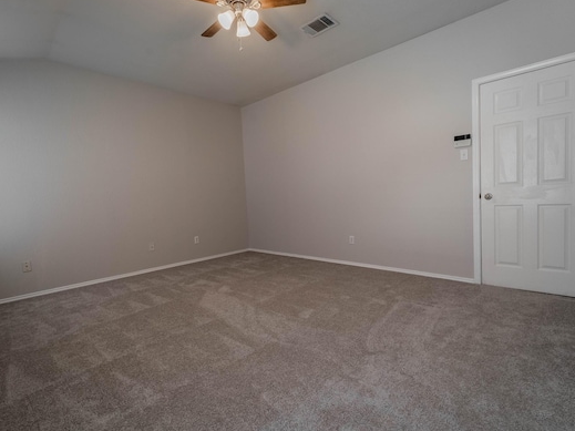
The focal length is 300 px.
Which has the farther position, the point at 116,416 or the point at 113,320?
the point at 113,320

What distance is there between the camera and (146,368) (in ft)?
6.35

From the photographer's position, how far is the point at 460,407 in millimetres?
1486

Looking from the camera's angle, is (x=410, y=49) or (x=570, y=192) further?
(x=410, y=49)

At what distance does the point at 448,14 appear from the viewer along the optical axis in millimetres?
3112

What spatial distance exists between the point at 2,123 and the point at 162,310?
2.91 meters

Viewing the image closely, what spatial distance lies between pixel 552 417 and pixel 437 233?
2.33 m

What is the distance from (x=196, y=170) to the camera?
16.9ft

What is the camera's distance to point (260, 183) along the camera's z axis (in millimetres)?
5674

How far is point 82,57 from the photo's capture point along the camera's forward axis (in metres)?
3.61

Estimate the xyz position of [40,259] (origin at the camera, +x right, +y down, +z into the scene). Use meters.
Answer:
(-3.03, 0.54, 3.63)

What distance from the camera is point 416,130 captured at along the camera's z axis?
3.63 m

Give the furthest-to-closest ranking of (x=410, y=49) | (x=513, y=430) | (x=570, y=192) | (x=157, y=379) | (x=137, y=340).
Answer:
(x=410, y=49) > (x=570, y=192) > (x=137, y=340) > (x=157, y=379) > (x=513, y=430)

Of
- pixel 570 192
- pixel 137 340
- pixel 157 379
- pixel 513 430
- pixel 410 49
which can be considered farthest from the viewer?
pixel 410 49

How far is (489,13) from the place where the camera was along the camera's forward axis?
304 centimetres

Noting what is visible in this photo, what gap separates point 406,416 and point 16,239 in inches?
171

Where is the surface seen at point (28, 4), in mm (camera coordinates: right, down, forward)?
(-2256, -1830, 2577)

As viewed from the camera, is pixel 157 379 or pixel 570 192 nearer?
pixel 157 379

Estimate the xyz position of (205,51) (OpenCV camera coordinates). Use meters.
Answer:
(-0.99, -1.96, 3.59)

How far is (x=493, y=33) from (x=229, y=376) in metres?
3.86

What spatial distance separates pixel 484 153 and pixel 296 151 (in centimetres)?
268

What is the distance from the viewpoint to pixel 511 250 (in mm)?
3092

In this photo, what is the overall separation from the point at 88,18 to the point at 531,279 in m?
4.97
